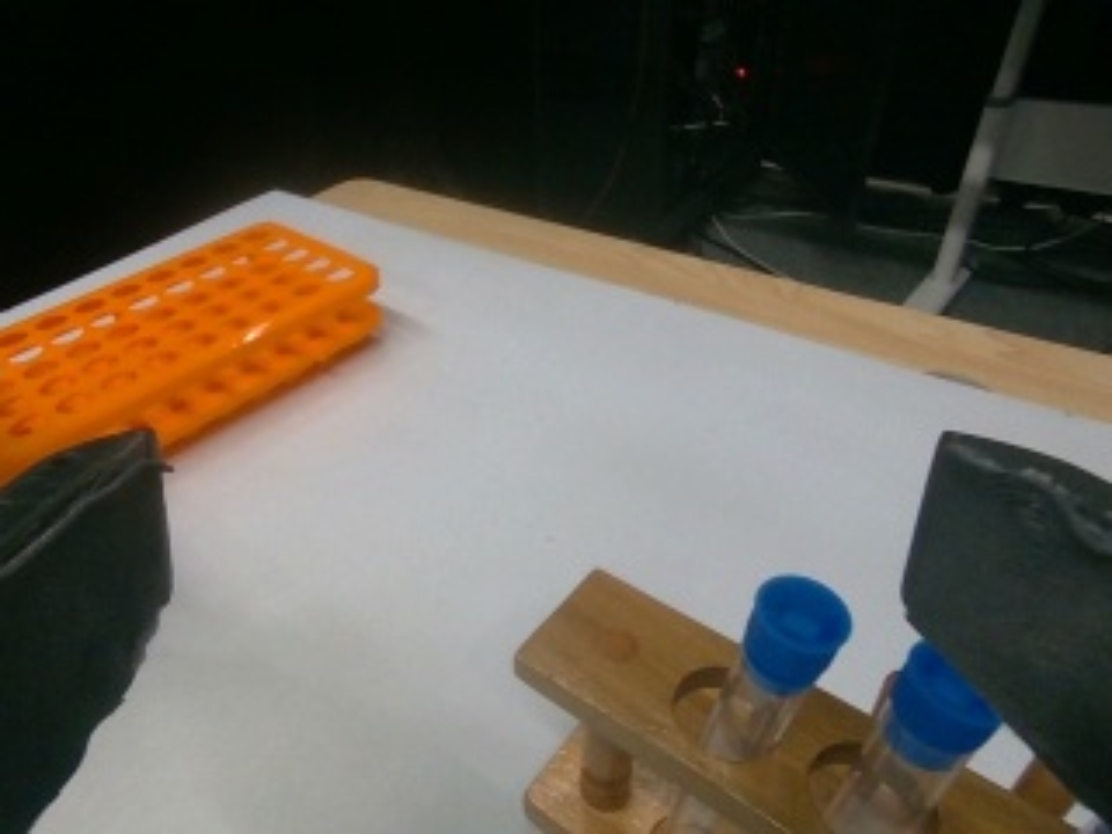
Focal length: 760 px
Question: How far back from the lens is the blue-capped tube at (936,721)?
Answer: ~123 millimeters.

Question: How big is the blue cap at (797,627) along its longest side?
Answer: ~20 millimeters.

Question: Between the blue cap at (797,627) and the orange rack, which is at greater depth?
Answer: The orange rack.

